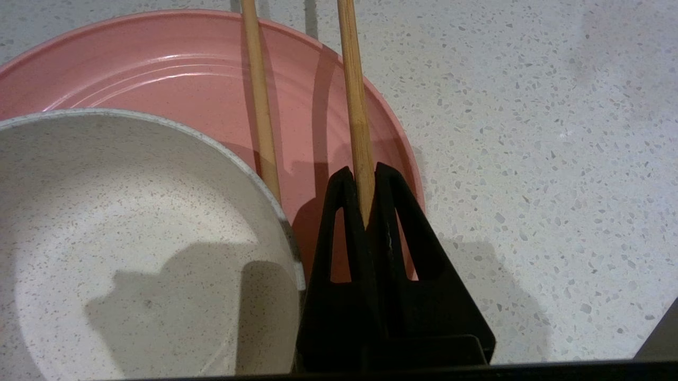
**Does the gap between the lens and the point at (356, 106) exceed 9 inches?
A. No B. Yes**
A. No

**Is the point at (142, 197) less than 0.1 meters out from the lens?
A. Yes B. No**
B. No

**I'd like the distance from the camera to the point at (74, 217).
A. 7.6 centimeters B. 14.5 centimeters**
B. 14.5 centimeters

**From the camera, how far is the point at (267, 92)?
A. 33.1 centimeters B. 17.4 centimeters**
B. 17.4 centimeters

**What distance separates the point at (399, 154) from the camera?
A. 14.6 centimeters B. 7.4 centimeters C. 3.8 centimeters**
A. 14.6 centimeters

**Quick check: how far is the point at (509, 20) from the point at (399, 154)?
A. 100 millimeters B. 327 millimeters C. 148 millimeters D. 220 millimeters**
C. 148 millimeters

